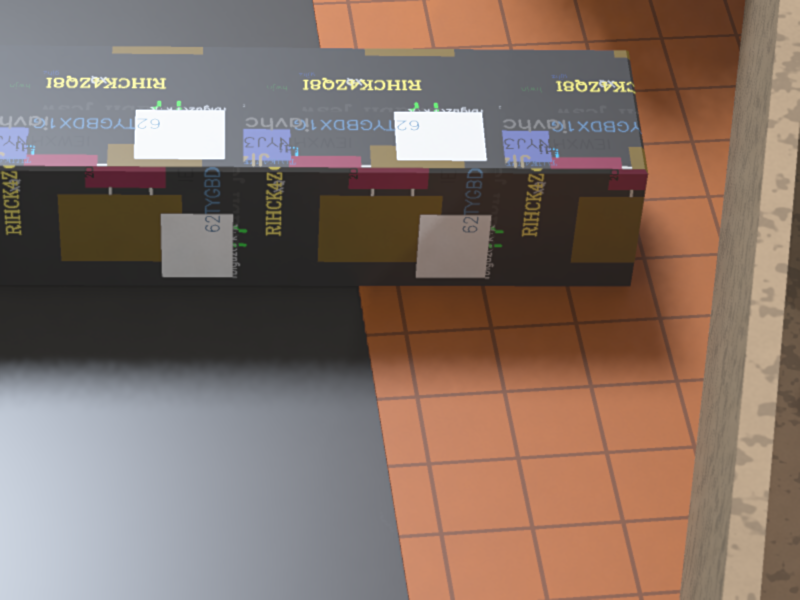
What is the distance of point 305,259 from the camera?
617 mm

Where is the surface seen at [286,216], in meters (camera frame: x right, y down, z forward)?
(-0.026, -0.019, 0.607)

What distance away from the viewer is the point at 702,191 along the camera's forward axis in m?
0.65

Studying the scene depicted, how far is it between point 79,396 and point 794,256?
0.17m

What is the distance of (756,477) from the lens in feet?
1.41

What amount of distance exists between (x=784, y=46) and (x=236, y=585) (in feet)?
0.53

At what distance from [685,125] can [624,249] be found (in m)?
0.06

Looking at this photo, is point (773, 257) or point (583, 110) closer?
point (773, 257)

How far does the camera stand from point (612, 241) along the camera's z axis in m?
0.62

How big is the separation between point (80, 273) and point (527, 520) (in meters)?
0.12

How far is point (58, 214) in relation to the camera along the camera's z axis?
0.60m

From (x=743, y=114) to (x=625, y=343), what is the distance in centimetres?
5.9

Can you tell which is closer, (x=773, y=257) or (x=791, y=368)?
(x=773, y=257)

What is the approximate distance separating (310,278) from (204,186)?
0.04m

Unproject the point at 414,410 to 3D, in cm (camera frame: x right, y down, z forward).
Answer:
(0.3, 2.5, 59.8)

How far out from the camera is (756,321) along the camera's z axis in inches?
17.92

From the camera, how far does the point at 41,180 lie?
1.953 feet

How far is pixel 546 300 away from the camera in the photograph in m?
0.62

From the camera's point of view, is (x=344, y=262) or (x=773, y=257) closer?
(x=773, y=257)

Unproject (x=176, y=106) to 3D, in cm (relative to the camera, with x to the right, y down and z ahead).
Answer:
(-5.1, -4.4, 60.9)

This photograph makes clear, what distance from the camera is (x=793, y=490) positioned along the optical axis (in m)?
0.58
